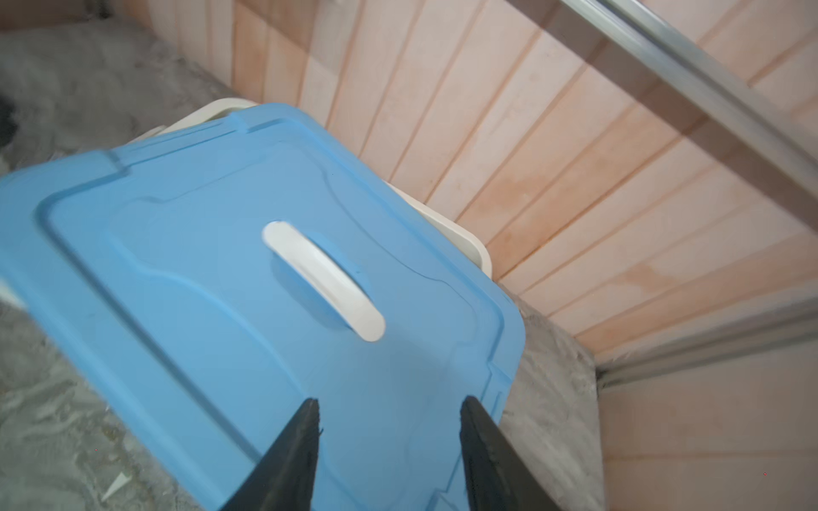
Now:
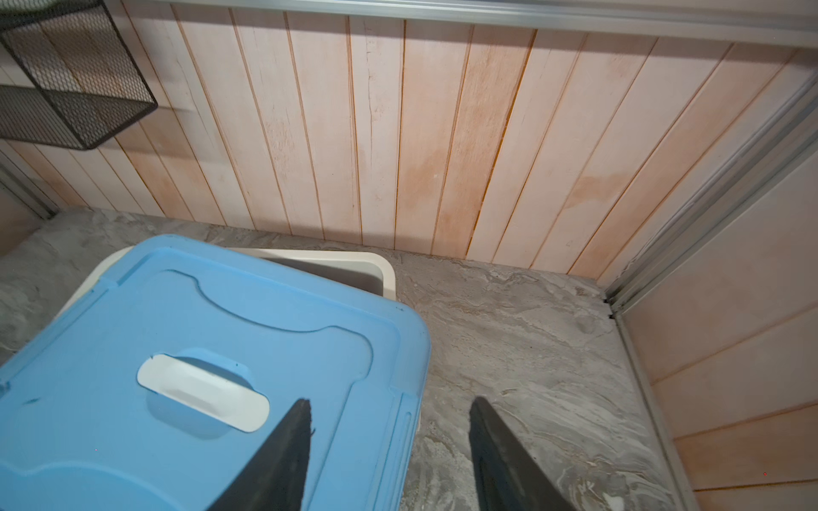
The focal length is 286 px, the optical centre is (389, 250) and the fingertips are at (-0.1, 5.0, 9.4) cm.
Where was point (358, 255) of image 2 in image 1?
[459, 230]
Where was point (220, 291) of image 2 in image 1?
[348, 196]
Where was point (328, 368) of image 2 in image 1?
[439, 318]
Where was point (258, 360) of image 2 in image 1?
[380, 279]
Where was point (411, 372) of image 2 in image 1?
[511, 358]
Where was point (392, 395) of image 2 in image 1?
[490, 370]
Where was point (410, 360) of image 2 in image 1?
[507, 347]
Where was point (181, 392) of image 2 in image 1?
[307, 270]
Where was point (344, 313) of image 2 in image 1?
[457, 277]
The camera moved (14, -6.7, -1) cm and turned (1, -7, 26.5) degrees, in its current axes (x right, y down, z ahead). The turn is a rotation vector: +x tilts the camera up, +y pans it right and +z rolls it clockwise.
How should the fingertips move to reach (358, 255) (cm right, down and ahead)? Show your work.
Match in image 1: (459, 230)
Lens distortion: small
With the camera's turn undone = (459, 230) rotated by (-1, 7, -26.5) degrees = (480, 196)
Parallax in x = 480 - 358 = 122 px
Pixels from centre = 480 - 389 = 91 px
Depth = (focal length * move right - pixels from centre * move ahead) / parallax = (286 * 14 - 91 * (-1)) / 122 = (4004 - (-91)) / 122 = 4095 / 122 = 33.6 cm
Right of the camera = (x - centre x) * depth / focal length = (358 - 389) * 33.6 / 286 = -3.6 cm
Down from the camera = (y - centre y) * depth / focal length = (255 - 250) * 33.6 / 286 = 0.6 cm
From the fingertips = (right, down, depth) - fingertips = (-3.6, 0.6, 33.6) - (-0.1, 5.0, 9.4) = (-3.5, -4.4, 24.2) cm
Is that point where the fingertips would close? no
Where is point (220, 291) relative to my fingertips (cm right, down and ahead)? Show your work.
Match in image 1: (348, 196)
Lens distortion: small
With the camera's turn undone = (348, 196) rotated by (-1, 7, -26.5) degrees = (364, 217)
Parallax in x = 364 - 220 = 144 px
Pixels from centre = 364 - 389 = -25 px
Depth = (focal length * move right - pixels from centre * move ahead) / parallax = (286 * 14 - (-25) * (-1)) / 144 = (4004 - 25) / 144 = 3979 / 144 = 27.6 cm
Right of the camera ≈ -16.2 cm
Down from the camera ≈ 3.7 cm
From the fingertips = (right, down, depth) - fingertips = (-16.2, 3.7, 27.6) - (-0.1, 5.0, 9.4) = (-16.1, -1.3, 18.2) cm
Is that point where the fingertips would close? no
